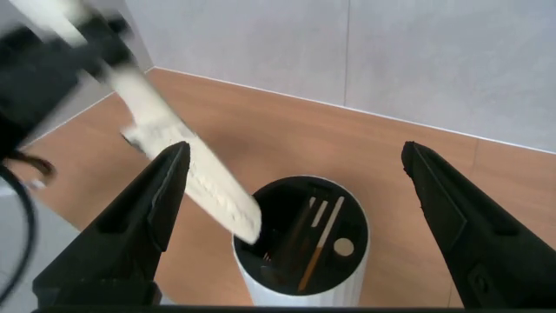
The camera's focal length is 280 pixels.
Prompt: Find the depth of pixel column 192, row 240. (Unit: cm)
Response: Looks like 51.7 cm.

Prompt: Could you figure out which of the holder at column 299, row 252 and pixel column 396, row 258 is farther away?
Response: Pixel column 396, row 258 is further away.

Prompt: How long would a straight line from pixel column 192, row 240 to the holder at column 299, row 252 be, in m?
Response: About 0.289 m apart.

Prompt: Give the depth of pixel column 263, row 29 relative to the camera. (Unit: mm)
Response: Roughly 701 mm from the viewpoint.

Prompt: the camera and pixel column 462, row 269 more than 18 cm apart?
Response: No.

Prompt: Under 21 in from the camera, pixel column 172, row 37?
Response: No.

